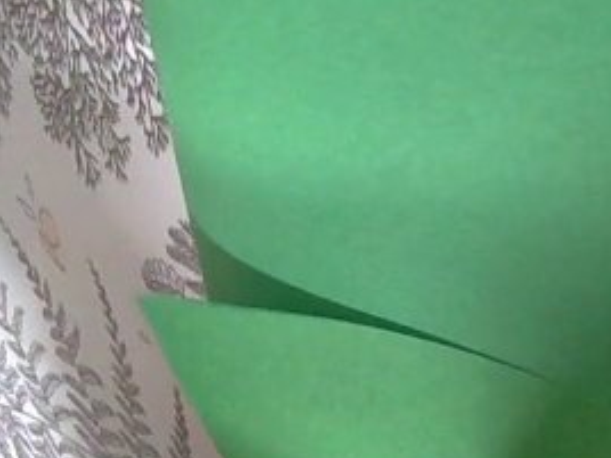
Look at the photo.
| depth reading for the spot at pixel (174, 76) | 0.114 m. |
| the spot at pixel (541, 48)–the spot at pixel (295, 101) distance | 0.034 m. |
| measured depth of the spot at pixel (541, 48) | 0.067 m. |
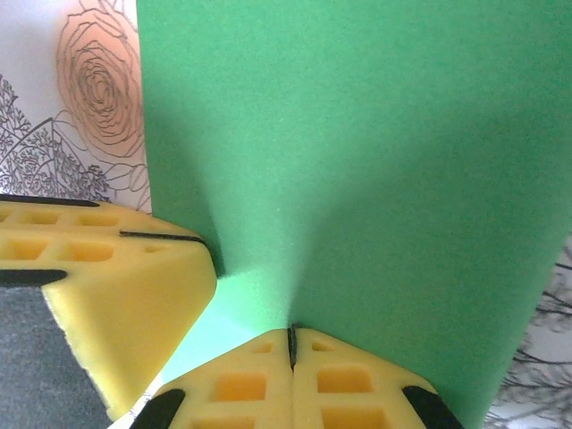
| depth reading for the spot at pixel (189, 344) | 0.117 m. |
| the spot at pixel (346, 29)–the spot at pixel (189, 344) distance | 0.104 m. |
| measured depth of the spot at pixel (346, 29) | 0.062 m. |
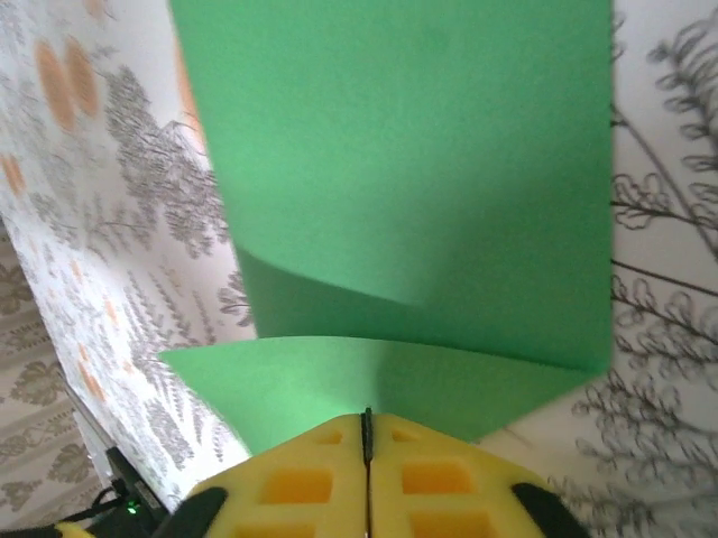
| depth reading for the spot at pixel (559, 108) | 0.059 m. |
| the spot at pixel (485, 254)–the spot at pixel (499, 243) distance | 0.004 m. |
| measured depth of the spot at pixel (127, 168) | 0.175 m. |
